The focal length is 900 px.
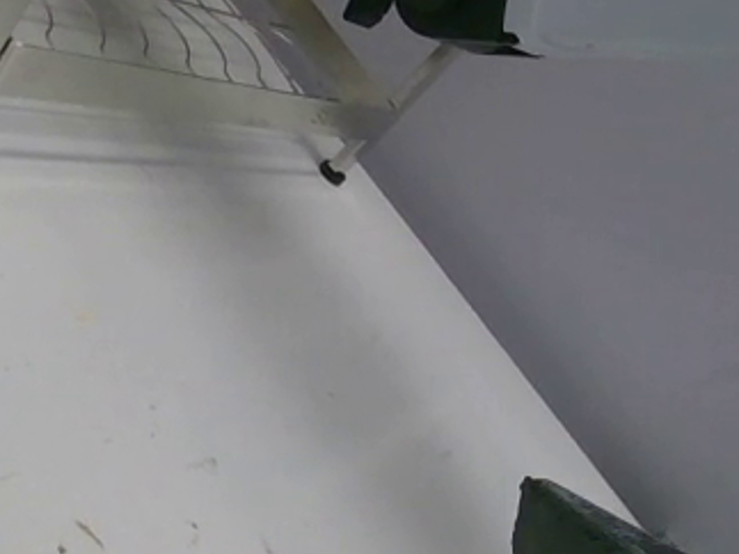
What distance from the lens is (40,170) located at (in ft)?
1.549

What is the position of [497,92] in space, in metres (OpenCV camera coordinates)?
(0.104, -0.152, 0.794)

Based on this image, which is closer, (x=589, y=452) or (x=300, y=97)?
(x=300, y=97)

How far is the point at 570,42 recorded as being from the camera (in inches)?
18.79

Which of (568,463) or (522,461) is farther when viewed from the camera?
(568,463)

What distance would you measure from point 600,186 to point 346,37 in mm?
261

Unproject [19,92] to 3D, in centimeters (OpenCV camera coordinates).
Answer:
(-16.5, -8.7, 41.8)

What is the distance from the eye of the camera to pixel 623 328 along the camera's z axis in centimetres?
77.5

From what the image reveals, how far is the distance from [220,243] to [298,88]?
0.903 ft

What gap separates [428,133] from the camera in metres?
0.824

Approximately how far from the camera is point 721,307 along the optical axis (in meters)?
0.742

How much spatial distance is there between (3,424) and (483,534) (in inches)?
12.78

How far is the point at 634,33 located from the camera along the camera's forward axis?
461 mm

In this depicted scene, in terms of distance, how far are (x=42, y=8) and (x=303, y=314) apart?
0.264 meters

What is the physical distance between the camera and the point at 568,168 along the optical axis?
77.8 cm

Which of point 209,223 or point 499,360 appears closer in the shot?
point 209,223

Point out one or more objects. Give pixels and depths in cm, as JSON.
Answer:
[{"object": "dish rack", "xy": [113, 24], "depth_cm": 64.4}]

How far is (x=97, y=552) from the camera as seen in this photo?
33.8cm
